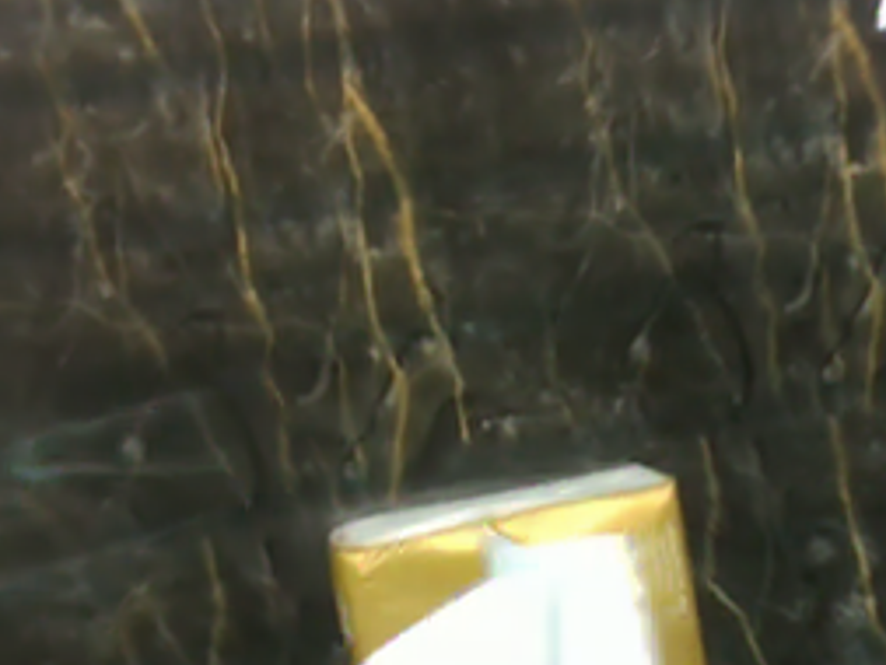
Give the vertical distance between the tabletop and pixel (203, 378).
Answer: Its height is 0.0cm.
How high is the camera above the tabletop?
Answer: The camera is at 45.5cm.
